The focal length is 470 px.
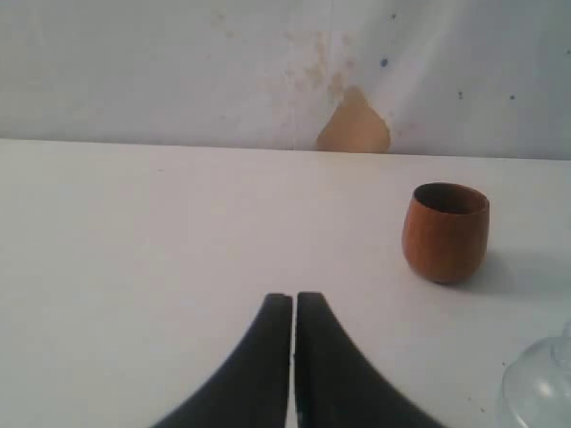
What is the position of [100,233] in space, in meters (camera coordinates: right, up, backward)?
(-0.203, -0.021, -0.521)

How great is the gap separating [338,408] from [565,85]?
0.739 m

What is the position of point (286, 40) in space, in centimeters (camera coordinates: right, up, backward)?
(0.2, 24.7, -66.4)

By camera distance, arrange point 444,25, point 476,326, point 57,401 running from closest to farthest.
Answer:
point 57,401
point 476,326
point 444,25

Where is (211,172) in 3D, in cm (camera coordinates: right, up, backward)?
(-10.5, 5.8, -66.4)

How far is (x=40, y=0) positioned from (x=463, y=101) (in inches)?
24.50

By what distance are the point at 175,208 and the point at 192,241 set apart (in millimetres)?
82

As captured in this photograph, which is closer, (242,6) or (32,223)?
(32,223)

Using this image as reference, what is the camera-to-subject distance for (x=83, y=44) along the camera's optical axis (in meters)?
0.690

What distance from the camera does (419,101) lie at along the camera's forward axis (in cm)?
69.2

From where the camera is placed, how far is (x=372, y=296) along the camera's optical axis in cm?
43.0

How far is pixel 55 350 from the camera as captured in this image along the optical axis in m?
0.372

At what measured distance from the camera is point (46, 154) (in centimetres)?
71.8

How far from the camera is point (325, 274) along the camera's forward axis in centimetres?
45.9

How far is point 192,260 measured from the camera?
0.475 m

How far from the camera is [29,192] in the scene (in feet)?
1.984

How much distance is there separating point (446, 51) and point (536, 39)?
11.7cm

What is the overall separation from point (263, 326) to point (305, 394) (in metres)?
0.015

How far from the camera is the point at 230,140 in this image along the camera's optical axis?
74.7 centimetres

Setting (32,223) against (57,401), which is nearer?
(57,401)

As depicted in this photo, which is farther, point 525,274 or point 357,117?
point 357,117

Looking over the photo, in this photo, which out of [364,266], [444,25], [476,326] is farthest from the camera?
[444,25]

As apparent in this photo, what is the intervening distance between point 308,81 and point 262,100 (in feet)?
0.247
